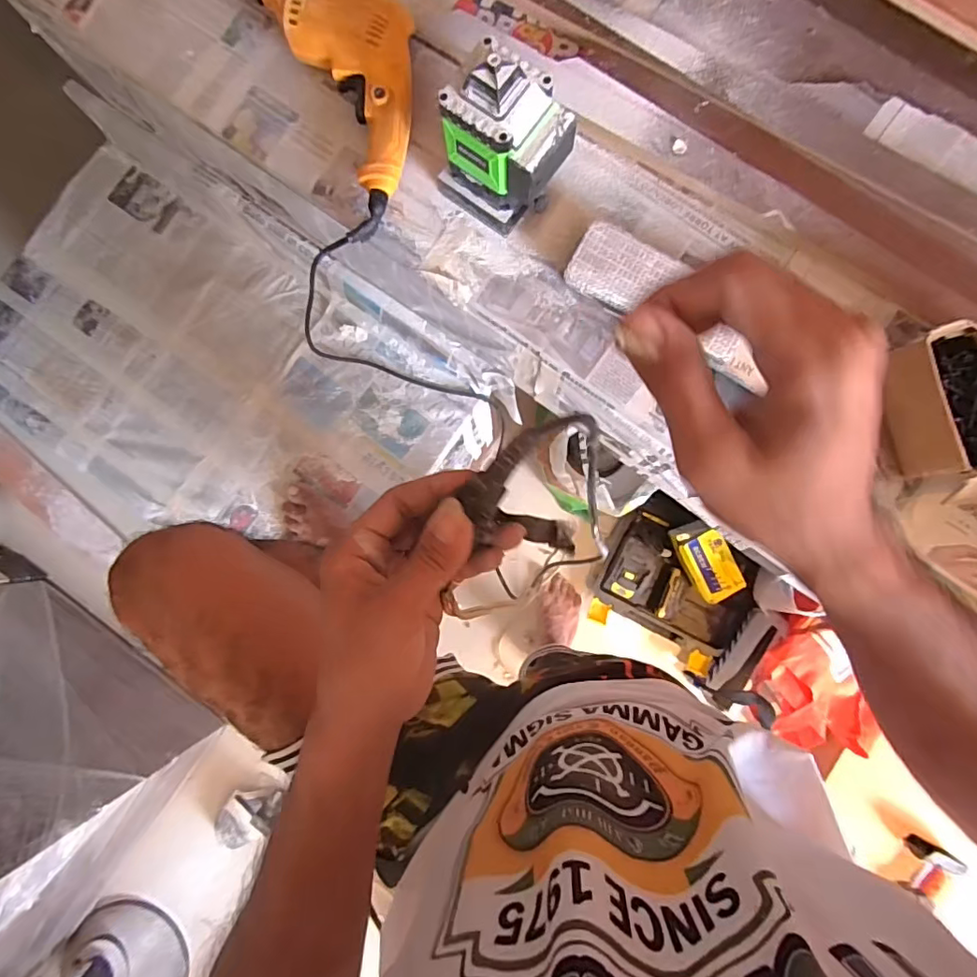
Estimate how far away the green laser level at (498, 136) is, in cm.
52.0
